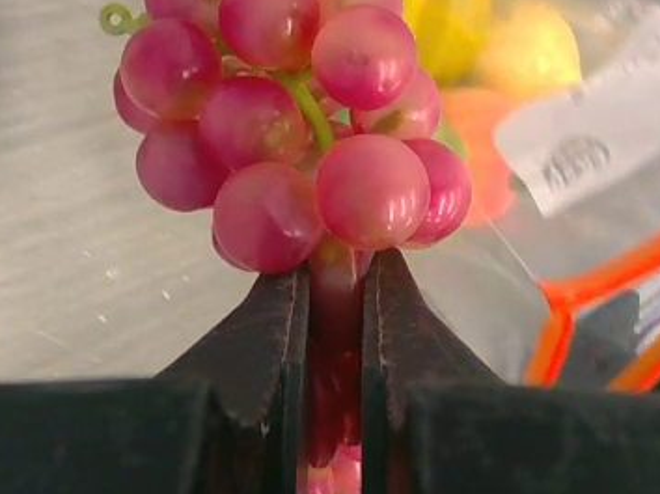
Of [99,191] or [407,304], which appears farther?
[99,191]

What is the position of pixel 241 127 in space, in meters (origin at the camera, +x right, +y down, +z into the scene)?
(-0.015, -0.020, 0.124)

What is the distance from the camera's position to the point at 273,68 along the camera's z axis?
0.128m

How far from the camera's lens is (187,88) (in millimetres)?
126

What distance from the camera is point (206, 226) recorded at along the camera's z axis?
1.276 feet

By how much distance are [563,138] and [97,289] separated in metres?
0.229

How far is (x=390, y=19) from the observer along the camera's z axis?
121mm

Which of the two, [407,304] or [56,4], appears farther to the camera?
[56,4]

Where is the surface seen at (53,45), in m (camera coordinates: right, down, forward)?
(-0.120, -0.087, 0.312)

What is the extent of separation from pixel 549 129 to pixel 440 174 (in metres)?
0.165

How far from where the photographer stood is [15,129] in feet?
1.029

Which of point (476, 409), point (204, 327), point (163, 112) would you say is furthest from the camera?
point (204, 327)

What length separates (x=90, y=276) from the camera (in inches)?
14.05

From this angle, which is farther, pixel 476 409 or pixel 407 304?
pixel 407 304

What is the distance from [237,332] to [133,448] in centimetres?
6.3

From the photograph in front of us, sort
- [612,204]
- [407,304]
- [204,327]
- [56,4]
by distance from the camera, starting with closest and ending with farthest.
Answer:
[407,304], [612,204], [56,4], [204,327]

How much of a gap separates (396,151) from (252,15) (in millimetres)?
35

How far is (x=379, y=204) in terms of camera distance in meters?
0.112

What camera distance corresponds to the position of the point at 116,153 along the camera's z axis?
345mm

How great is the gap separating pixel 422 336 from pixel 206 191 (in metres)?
0.054

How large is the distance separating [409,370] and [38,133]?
0.280m

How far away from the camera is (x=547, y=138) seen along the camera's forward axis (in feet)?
0.889

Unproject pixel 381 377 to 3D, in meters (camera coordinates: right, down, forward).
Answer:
(0.006, 0.014, 0.081)
